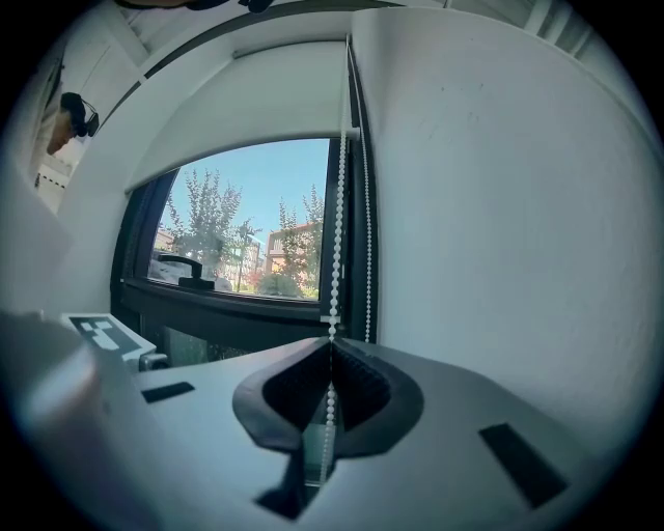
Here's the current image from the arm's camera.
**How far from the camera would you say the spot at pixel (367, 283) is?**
Roughly 0.209 m.

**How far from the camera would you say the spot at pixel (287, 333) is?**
Roughly 0.248 m.

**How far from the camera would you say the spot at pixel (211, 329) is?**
Roughly 0.248 m.

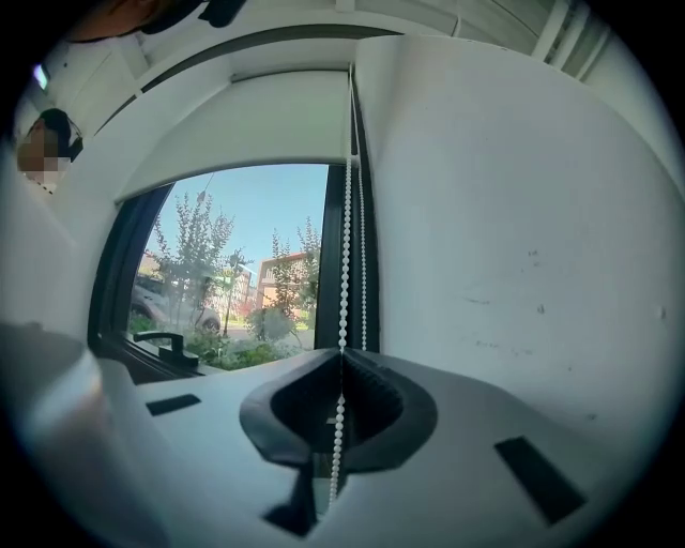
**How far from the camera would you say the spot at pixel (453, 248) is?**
Roughly 0.079 m.

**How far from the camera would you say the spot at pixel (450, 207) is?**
Roughly 0.080 m.

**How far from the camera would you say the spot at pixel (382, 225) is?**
Roughly 0.213 m.

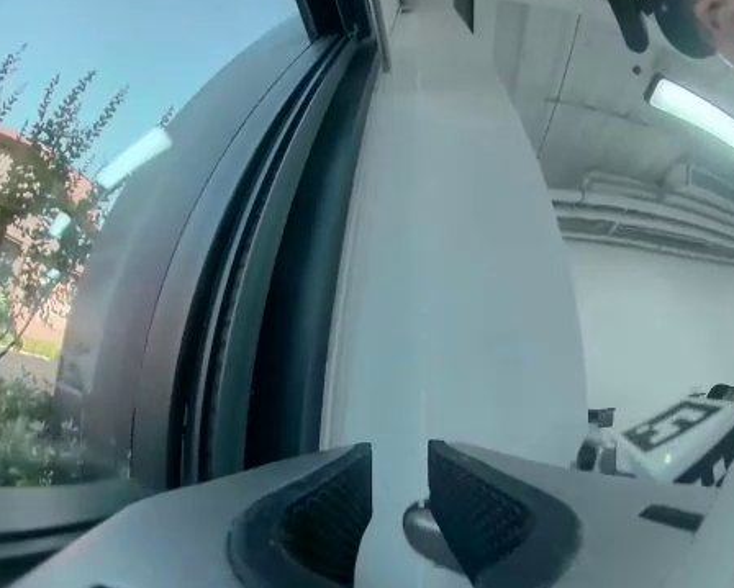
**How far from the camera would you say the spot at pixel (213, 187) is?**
Roughly 0.216 m.

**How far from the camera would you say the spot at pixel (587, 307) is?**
Roughly 1.446 m.

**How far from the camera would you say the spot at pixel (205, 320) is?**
Roughly 0.165 m.

